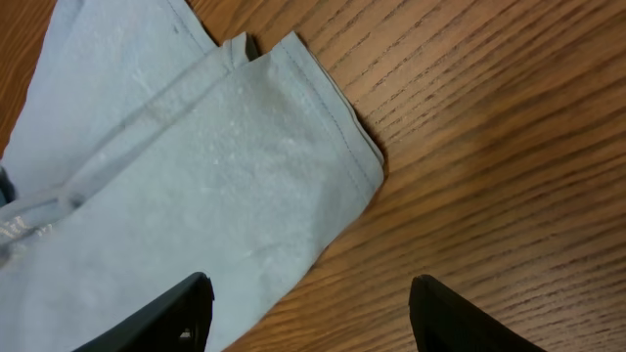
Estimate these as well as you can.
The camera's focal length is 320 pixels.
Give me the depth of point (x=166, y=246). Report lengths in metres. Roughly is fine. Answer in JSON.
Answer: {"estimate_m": 0.22}
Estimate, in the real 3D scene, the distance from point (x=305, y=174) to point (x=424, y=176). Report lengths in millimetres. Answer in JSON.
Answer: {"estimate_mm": 64}
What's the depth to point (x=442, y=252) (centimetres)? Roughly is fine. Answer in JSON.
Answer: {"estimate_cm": 16}
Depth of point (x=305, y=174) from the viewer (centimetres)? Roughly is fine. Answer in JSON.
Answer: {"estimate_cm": 18}
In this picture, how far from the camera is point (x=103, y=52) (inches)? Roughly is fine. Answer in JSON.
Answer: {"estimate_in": 9}
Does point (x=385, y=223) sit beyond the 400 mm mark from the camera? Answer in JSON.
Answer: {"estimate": false}
